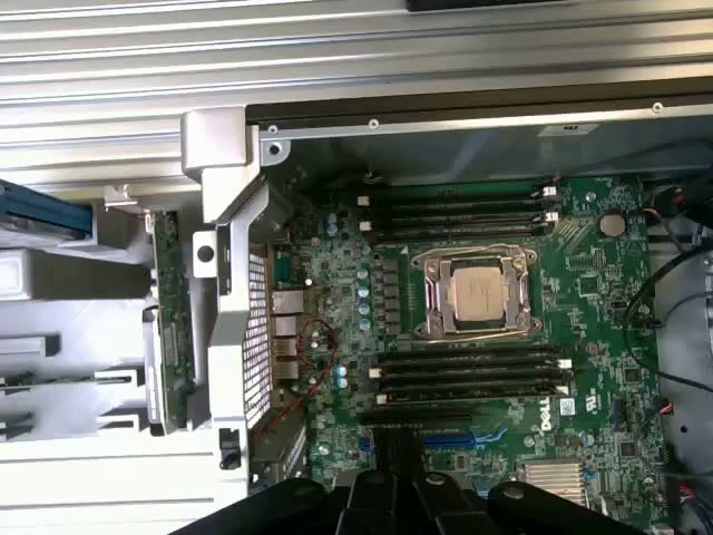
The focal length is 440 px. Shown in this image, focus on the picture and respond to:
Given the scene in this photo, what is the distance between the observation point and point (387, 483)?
102 millimetres

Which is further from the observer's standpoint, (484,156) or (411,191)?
(411,191)

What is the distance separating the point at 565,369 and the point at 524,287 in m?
0.07

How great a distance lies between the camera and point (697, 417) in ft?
1.16

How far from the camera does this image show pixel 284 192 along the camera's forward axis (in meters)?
0.27

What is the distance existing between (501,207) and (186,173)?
0.24m

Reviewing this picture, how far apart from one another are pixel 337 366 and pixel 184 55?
31.1cm

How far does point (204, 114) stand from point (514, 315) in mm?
267

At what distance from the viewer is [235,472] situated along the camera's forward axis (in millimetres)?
207

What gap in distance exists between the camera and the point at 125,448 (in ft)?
1.25

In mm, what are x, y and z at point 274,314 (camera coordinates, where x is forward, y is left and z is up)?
(334, 62, -32)

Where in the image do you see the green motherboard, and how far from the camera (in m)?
(602, 323), 0.352 m

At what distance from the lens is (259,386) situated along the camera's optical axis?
295 millimetres

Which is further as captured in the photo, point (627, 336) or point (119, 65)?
point (119, 65)

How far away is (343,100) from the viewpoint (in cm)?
21.5

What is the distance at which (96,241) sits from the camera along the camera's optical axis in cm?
34.4

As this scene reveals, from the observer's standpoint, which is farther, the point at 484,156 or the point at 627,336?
the point at 627,336

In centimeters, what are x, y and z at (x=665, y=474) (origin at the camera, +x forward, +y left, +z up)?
(34.5, -24.7, -16.0)
